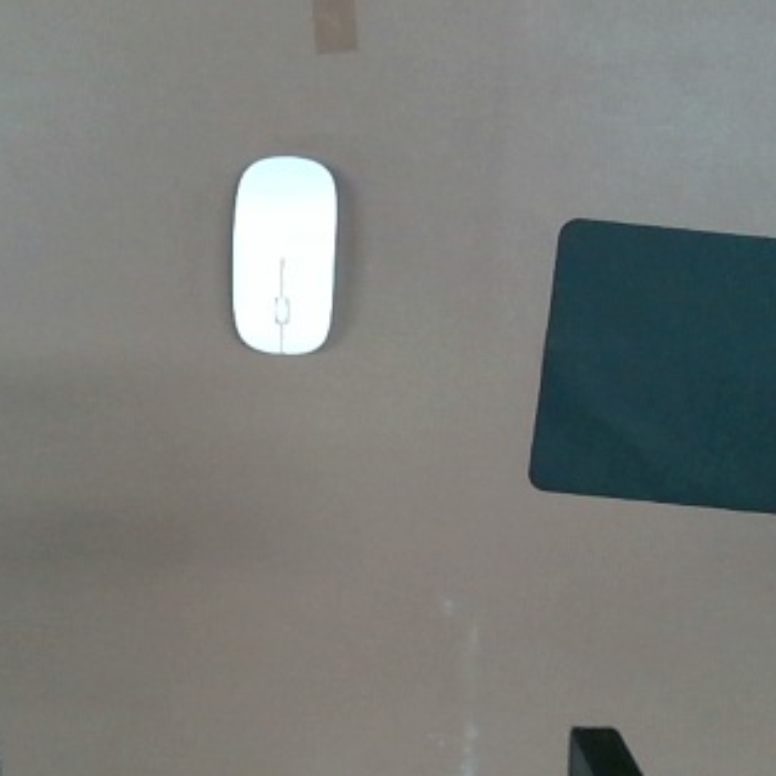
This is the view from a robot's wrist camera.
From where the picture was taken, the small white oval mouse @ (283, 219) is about 0.541 meters away.
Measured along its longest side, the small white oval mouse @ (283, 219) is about 0.112 meters.
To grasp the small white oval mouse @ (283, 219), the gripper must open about 0.056 meters.
